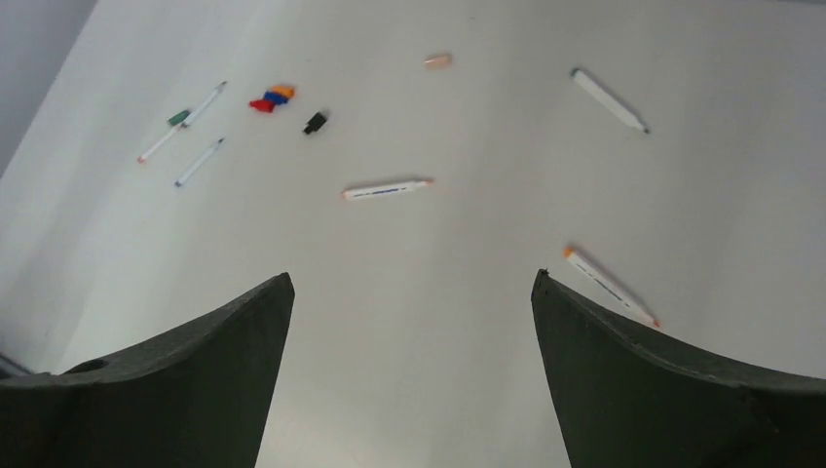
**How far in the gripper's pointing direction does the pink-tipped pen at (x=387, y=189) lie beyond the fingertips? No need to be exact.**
roughly 0.28 meters

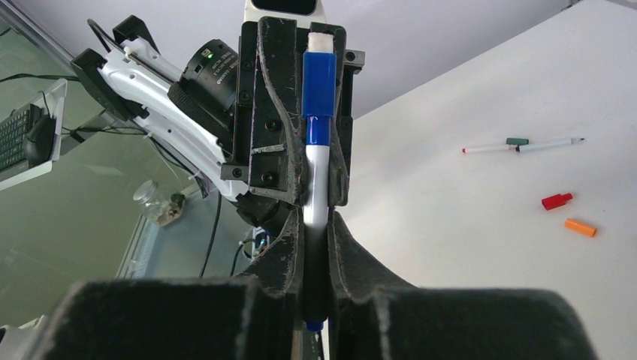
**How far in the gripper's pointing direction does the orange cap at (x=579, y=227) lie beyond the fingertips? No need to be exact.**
roughly 0.12 meters

